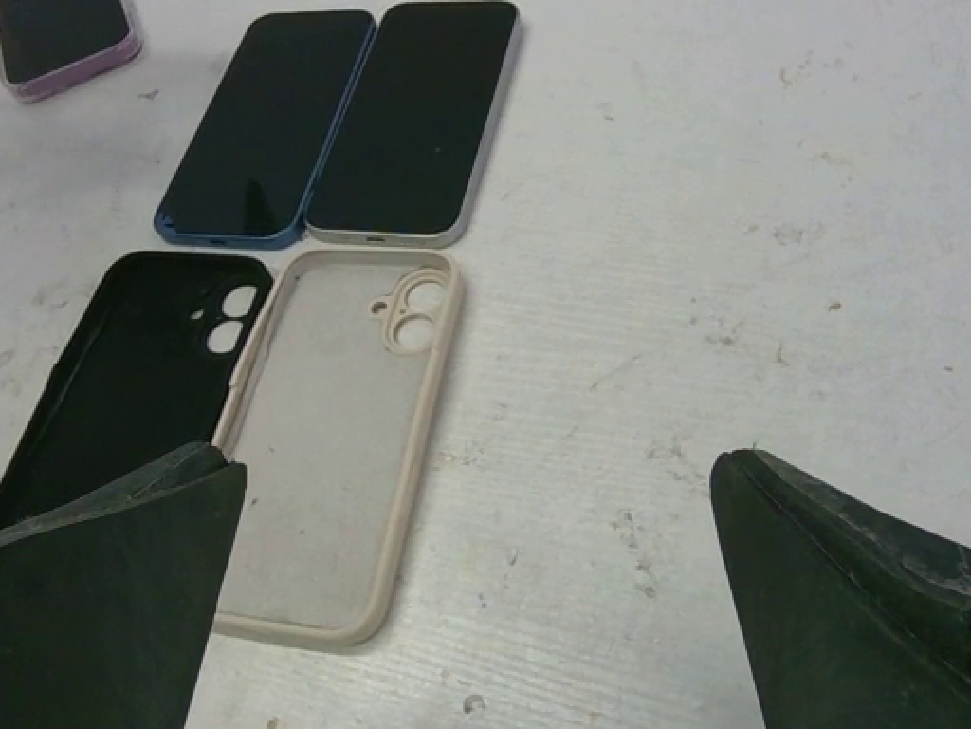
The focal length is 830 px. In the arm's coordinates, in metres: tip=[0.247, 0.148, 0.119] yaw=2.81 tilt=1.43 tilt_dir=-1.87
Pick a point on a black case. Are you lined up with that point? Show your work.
Black case: at (135, 393)
Spot straight below the gripper: (544, 627)
Error right in the image ≈ -0.156 m
Error up in the image ≈ 0.093 m
Image right, in the arm's axes = (cos(yaw), sin(yaw)) = (cos(2.81), sin(2.81)) = (-0.946, 0.326)
Image up, in the arm's axes = (-sin(yaw), cos(yaw)) = (-0.326, -0.946)
Move = error right · image right + error up · image up = -0.156 · (-0.946, 0.326) + 0.093 · (-0.326, -0.946) = (0.117, -0.139) m
Goal = tip + move = (0.247, 0.148) + (0.117, -0.139) = (0.364, 0.009) m
Distance to move = √(0.117² + (-0.139)²) = 0.182 m
Lined up (within 0.02 m)? 0.182 ≥ 0.02, so no
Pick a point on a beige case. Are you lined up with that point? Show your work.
Beige case: at (336, 384)
Spot straight below the gripper: (544, 627)
Error right in the image ≈ -0.075 m
Error up in the image ≈ 0.091 m
Image right, in the arm's axes = (cos(yaw), sin(yaw)) = (cos(2.81), sin(2.81)) = (-0.946, 0.326)
Image up, in the arm's axes = (-sin(yaw), cos(yaw)) = (-0.326, -0.946)
Move = error right · image right + error up · image up = -0.075 · (-0.946, 0.326) + 0.091 · (-0.326, -0.946) = (0.041, -0.111) m
Goal = tip + move = (0.247, 0.148) + (0.041, -0.111) = (0.288, 0.037) m
Distance to move = √(0.041² + (-0.111)²) = 0.118 m
Lined up (within 0.02 m)? 0.118 ≥ 0.02, so no
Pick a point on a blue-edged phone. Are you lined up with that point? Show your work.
Blue-edged phone: at (236, 200)
Spot straight below the gripper: (544, 627)
Error right in the image ≈ -0.130 m
Error up in the image ≈ 0.188 m
Image right, in the arm's axes = (cos(yaw), sin(yaw)) = (cos(2.81), sin(2.81)) = (-0.946, 0.326)
Image up, in the arm's axes = (-sin(yaw), cos(yaw)) = (-0.326, -0.946)
Move = error right · image right + error up · image up = -0.130 · (-0.946, 0.326) + 0.188 · (-0.326, -0.946) = (0.062, -0.220) m
Goal = tip + move = (0.247, 0.148) + (0.062, -0.220) = (0.309, -0.072) m
Distance to move = √(0.062² + (-0.220)²) = 0.229 m
Lined up (within 0.02 m)? 0.229 ≥ 0.02, so no
